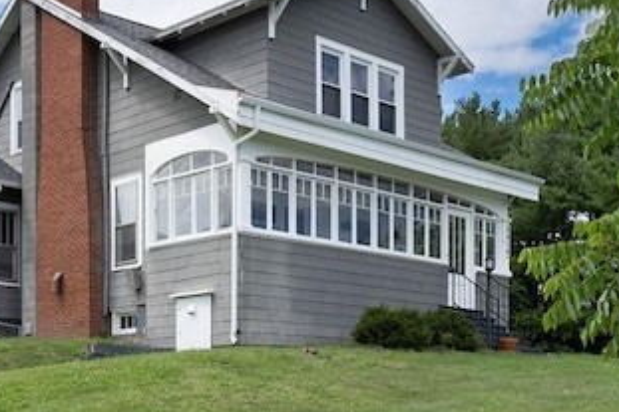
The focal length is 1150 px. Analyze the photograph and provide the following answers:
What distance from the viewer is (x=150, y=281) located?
787 inches

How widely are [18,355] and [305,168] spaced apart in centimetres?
573

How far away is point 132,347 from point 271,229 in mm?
2943

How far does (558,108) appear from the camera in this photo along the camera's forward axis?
21.0ft

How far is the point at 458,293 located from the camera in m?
23.1

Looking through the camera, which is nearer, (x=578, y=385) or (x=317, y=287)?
(x=578, y=385)

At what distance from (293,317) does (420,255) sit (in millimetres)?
3873

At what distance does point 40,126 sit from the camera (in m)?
22.8

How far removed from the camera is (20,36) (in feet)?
79.0

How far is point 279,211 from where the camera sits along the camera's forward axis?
1909 centimetres

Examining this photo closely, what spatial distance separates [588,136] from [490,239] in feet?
56.7

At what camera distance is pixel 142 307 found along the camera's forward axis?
66.6ft

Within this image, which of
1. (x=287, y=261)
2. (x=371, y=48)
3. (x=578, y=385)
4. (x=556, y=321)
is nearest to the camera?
(x=556, y=321)

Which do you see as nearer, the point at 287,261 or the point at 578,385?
the point at 578,385

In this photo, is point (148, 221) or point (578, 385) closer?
point (578, 385)

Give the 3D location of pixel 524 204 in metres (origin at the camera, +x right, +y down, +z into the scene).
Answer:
(7.87, -0.08, 43.54)

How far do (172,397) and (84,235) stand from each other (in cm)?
938

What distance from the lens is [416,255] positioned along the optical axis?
857 inches

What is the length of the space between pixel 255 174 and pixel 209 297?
2.13 m

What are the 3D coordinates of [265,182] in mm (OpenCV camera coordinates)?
(-719, -391, 18891)

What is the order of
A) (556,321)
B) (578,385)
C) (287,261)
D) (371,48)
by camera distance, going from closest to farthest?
(556,321), (578,385), (287,261), (371,48)

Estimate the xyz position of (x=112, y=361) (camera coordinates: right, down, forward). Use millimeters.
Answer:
(-2566, 2026, 14919)

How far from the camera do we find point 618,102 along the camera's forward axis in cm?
627
